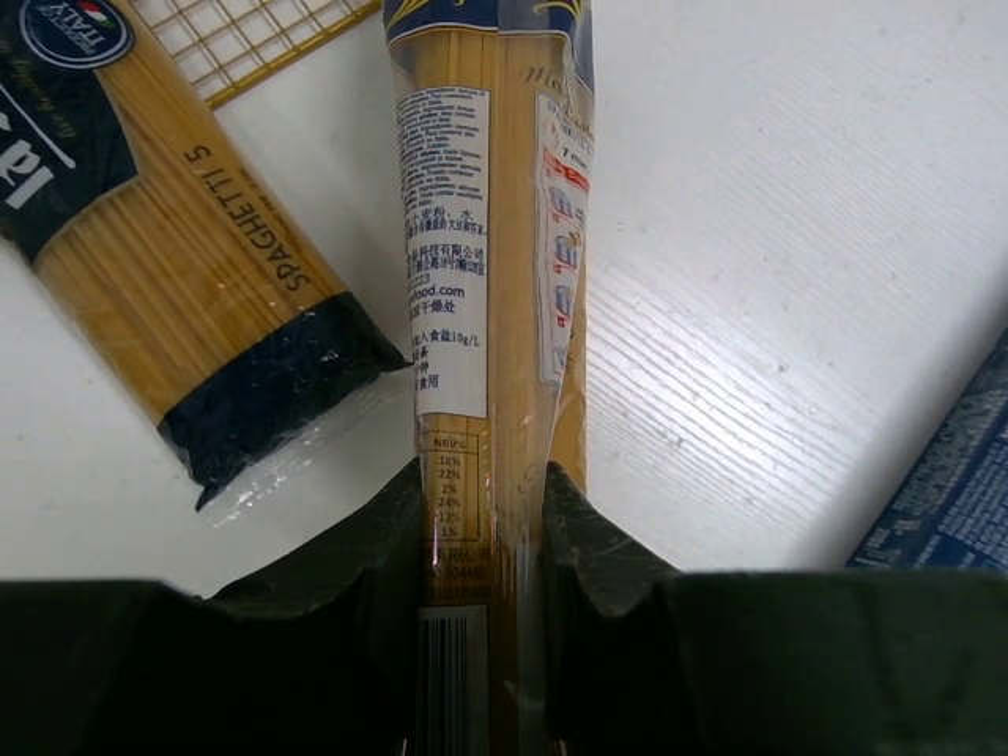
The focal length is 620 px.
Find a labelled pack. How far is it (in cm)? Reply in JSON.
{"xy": [145, 224], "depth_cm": 19.2}
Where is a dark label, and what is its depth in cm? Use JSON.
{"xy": [65, 150], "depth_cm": 19.0}
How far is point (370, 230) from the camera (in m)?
0.229
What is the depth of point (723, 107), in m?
0.247
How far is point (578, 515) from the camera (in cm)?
9.5
